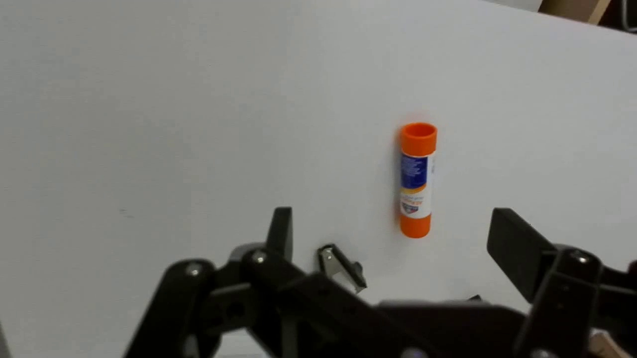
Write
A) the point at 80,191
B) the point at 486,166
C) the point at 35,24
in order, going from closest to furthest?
the point at 35,24 → the point at 80,191 → the point at 486,166

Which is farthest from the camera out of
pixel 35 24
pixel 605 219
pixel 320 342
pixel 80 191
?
pixel 605 219

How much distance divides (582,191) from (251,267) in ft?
1.227

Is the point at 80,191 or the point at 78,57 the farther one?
the point at 80,191

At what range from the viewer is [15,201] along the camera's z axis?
0.928 ft

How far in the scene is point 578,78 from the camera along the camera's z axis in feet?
0.963

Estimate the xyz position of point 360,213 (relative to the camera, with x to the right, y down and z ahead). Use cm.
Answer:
(3.6, 3.1, 33.7)

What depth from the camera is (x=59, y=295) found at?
1.114 ft

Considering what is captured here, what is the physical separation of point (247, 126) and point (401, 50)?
127mm

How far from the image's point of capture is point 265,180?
0.304m

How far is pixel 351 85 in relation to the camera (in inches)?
10.68

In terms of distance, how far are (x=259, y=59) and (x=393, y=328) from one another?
0.218 m

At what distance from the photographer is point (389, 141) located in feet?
0.988

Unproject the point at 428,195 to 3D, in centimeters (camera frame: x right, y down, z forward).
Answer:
(8.9, 1.3, 30.3)

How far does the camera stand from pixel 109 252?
32.0 centimetres

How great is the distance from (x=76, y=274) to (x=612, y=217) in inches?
20.92

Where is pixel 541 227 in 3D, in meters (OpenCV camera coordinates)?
(0.229, 0.050, 0.379)

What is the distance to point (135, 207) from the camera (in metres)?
0.300

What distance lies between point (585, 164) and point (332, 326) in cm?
36.2

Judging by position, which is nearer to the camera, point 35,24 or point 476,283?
point 35,24

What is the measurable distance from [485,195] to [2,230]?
0.417 meters

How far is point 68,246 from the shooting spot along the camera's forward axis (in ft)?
1.022

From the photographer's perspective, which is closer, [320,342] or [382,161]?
[320,342]
